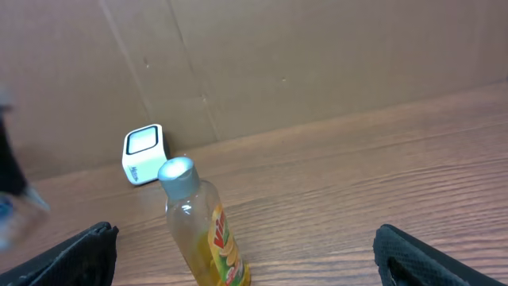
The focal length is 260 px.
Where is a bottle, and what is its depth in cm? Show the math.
Location: (202, 233)
Edge pixels: (173, 237), (224, 216)
Size in pixels = √((224 - 173)² + (237 - 216)²) = 55 px
Actual size ≈ 4.8 cm
Depth = focal length · actual size / size in pixels = 260 · 4.8 / 55 = 22.7 cm
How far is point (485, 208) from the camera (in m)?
0.289
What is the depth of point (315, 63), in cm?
55.8
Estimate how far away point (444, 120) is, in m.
0.475
